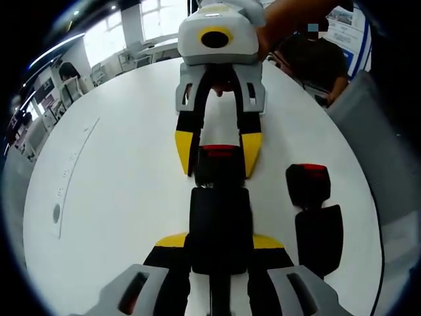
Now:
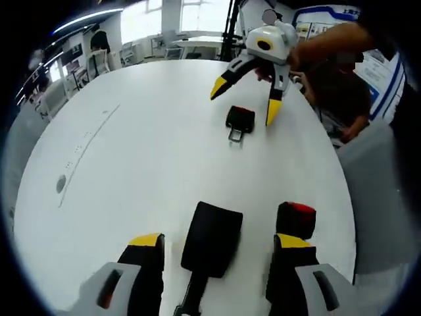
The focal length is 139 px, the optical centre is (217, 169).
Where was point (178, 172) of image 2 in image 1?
[168, 164]
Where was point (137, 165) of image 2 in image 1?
[125, 169]
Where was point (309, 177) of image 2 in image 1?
[308, 138]
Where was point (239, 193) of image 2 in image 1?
hidden
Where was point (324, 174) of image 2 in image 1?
[322, 134]
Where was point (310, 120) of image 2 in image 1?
[292, 87]
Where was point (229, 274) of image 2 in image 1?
hidden
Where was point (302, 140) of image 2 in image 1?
[290, 106]
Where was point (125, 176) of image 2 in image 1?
[114, 183]
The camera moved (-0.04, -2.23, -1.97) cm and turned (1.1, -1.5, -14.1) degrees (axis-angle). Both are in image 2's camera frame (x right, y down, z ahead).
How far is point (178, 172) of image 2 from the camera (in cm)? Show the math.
Match in image 1: (168, 164)
Lens distortion: small
Corrected for the turn = (168, 164) rotated by (-1.1, 1.5, 14.1) degrees = (174, 155)
Disparity in y = 155 - 172 = -17 px
Pixels from centre = 155 - 169 = -14 px
Depth = (focal length * move down - pixels from centre * move ahead) / disparity = (139 * (-2.23) - (-14) * (-1.97)) / (-17) = (-309.97 - 27.58) / (-17) = -337.55 / (-17) = 19.9 cm
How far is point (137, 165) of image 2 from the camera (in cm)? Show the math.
Match in image 1: (125, 169)
Lens distortion: too large to triangulate
Depth: about 18.9 cm
